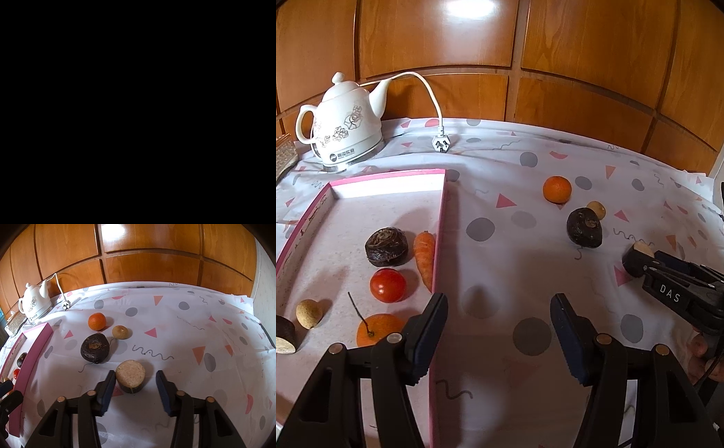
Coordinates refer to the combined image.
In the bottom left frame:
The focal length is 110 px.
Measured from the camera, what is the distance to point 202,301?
235 mm

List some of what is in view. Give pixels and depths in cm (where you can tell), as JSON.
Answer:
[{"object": "dark round water chestnut", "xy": [95, 350]}, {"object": "small tan round fruit", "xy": [120, 332], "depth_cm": 18.4}, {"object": "bright orange tangerine", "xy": [97, 321], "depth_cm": 19.8}]

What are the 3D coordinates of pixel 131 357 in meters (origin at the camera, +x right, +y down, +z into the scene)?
(-0.005, 0.021, 0.166)

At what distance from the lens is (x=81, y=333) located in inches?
8.30

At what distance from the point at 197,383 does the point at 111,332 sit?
0.585 ft

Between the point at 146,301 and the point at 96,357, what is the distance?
19.4 centimetres

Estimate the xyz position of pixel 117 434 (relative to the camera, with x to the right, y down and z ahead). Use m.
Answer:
(-0.020, 0.102, 0.087)

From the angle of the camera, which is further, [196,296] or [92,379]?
[196,296]

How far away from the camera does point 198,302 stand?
23.9 cm

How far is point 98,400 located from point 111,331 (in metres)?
0.160

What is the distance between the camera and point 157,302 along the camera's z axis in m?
0.260

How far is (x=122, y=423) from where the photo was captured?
0.319 feet

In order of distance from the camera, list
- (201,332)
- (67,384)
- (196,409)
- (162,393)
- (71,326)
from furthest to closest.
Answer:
(71,326) > (201,332) > (67,384) > (162,393) > (196,409)

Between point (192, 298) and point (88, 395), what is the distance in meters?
0.312

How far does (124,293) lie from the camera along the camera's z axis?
330 mm

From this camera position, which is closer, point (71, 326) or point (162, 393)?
point (162, 393)

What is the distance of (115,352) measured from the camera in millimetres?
173

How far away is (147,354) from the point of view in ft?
0.547
